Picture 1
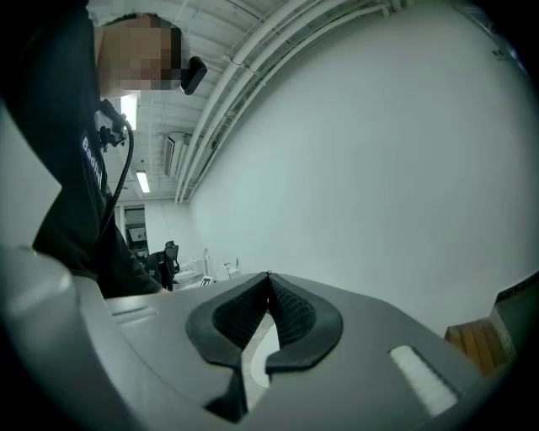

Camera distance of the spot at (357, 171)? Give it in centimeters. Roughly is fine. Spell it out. Sixty-four centimetres.
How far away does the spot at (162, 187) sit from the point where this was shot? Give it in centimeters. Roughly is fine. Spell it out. Two hundred ninety-five centimetres.
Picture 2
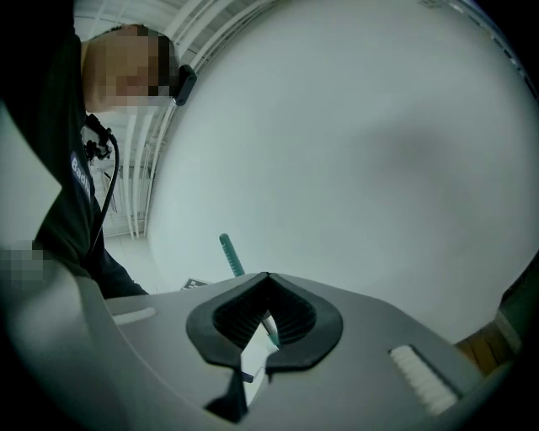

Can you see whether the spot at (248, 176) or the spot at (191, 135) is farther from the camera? The spot at (191, 135).
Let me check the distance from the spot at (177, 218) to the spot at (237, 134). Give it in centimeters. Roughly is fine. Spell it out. One hundred two centimetres.
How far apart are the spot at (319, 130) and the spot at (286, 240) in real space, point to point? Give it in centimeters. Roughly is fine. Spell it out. Forty-one centimetres.
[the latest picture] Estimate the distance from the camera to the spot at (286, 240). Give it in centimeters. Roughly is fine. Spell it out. Forty-eight centimetres.
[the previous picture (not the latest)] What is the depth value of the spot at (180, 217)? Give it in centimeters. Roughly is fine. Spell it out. Three hundred fifty centimetres.
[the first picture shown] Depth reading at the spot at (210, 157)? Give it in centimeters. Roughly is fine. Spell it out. One hundred ninety-one centimetres.
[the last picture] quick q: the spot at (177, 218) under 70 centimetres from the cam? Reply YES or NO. NO.
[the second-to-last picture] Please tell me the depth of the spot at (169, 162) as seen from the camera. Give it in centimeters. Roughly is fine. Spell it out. One hundred eighty-five centimetres.
